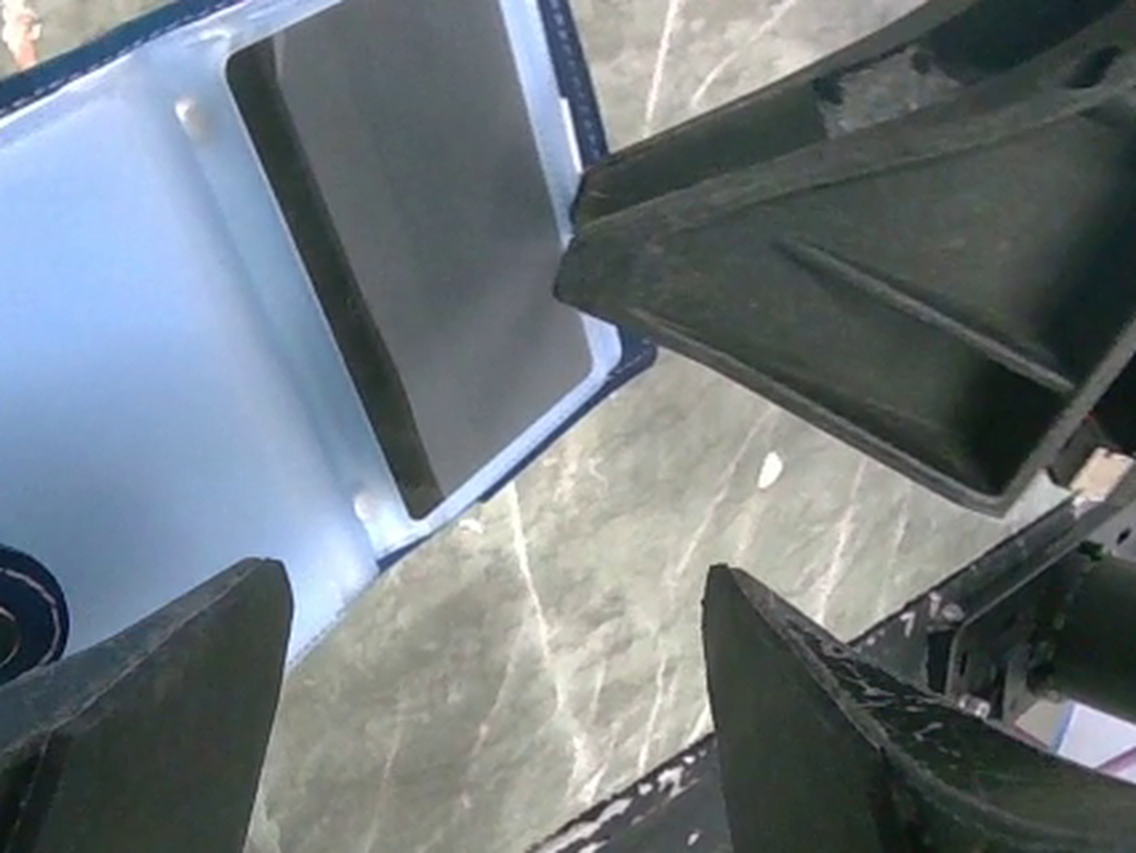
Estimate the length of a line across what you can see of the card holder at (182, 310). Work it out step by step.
Real span: about 10.3 cm
Opposite edges: (67, 60), (314, 641)
Span in the image = sqrt((314 - 67)^2 + (641 - 60)^2) = 631 px
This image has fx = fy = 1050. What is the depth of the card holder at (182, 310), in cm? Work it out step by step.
Depth = focal length * real span / span in the image = 1050 * 10.3 / 631 = 17.1 cm
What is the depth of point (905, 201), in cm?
15.5
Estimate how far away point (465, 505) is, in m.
0.208
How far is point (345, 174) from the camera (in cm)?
16.5
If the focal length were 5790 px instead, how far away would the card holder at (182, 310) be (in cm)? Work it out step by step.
Depth = focal length * real span / span in the image = 5790 * 10.3 / 631 = 94.5 cm
